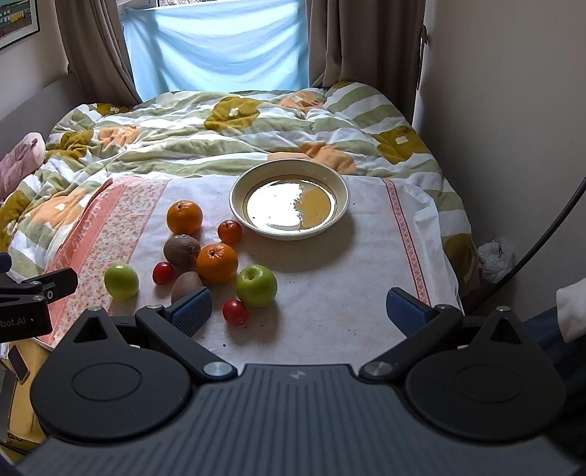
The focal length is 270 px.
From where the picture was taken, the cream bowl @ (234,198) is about 17.9 inches away.
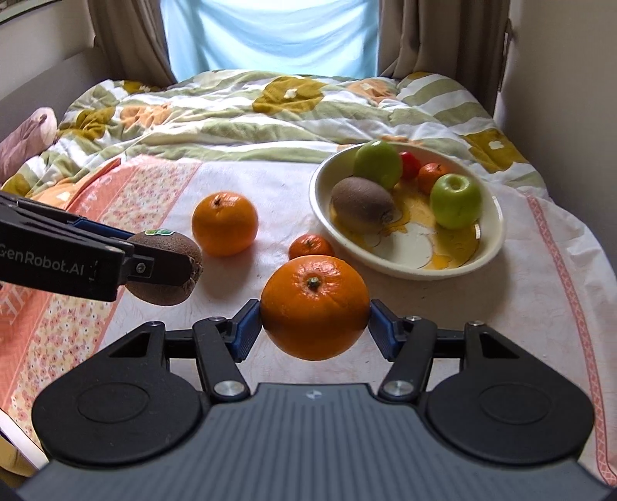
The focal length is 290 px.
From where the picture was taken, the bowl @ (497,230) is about 9.3 inches away.
